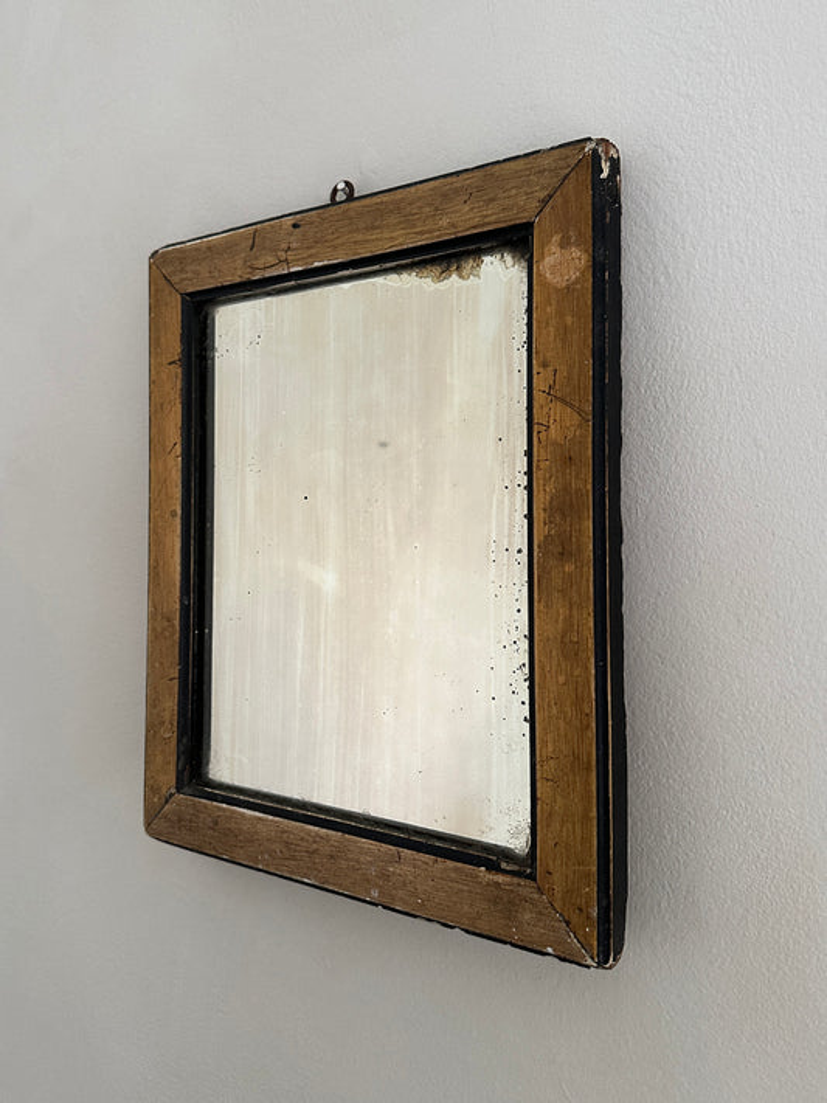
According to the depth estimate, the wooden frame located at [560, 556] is 516 mm from the camera.
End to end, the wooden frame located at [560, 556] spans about 317 mm.
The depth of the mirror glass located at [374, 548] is 584 mm.
